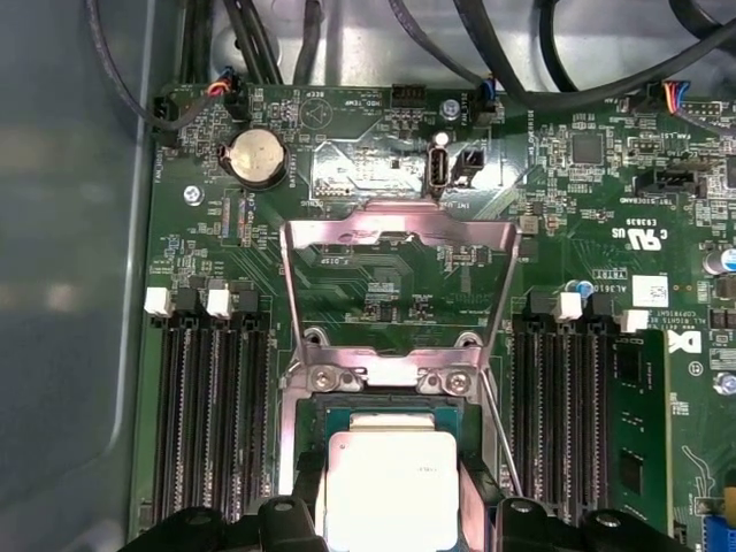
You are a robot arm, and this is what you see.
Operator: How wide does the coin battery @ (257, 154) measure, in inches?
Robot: My estimate is 1 inch.
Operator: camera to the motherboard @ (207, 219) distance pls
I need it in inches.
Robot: 7 inches or so.
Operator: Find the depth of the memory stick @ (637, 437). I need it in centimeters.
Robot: 14 centimeters.
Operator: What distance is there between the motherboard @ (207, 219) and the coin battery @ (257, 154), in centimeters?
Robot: roughly 3 centimeters
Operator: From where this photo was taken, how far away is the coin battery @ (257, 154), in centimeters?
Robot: 16 centimeters.
